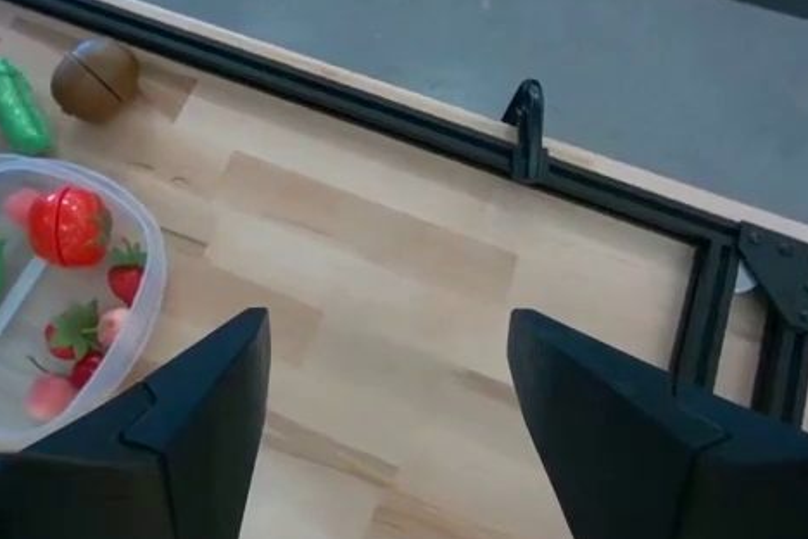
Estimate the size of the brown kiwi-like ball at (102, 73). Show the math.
Real size ≈ 6.4 cm
Edge pixels: (65, 111), (127, 49)
Size in pixels = √((127 − 65)² + (111 − 49)²) = 88 px
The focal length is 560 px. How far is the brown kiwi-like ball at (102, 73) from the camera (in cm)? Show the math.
Depth = focal length × real size / size in pixels = 560 × 6.4 / 88 = 40.7 cm
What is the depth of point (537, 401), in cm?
9.4
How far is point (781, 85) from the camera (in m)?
1.337
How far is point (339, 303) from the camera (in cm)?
38.9
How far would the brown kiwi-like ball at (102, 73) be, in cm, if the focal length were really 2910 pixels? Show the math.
Depth = focal length × real size / size in pixels = 2910 × 6.4 / 88 = 211.6 cm
